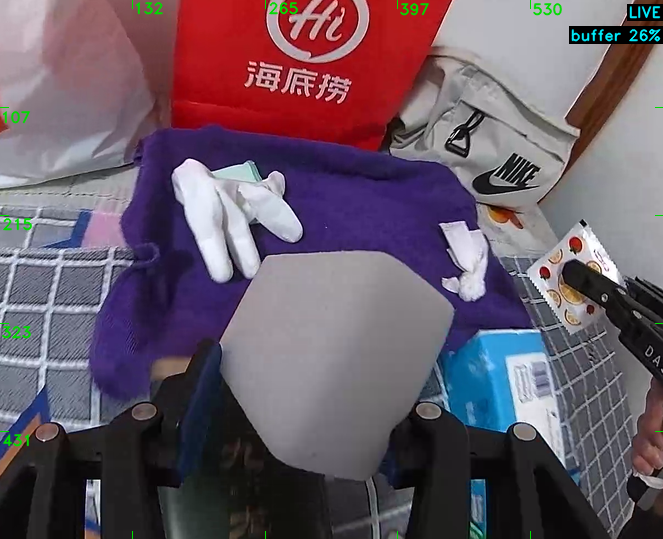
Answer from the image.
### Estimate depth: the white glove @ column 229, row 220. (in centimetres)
22.3 cm

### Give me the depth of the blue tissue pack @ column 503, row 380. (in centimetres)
21.4 cm

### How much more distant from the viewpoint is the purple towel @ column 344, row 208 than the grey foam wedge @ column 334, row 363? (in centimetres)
24.7 cm

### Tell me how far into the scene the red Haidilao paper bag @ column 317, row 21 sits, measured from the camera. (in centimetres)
22.2 cm

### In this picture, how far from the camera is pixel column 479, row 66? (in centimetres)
30.2 cm

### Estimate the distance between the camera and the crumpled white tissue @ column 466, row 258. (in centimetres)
32.8 cm

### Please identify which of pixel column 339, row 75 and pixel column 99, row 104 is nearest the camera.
Pixel column 99, row 104

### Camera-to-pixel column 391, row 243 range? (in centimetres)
32.4 cm

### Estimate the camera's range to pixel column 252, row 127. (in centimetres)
30.2 cm

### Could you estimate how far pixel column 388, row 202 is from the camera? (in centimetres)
35.7 cm

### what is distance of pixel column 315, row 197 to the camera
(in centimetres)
31.7 cm

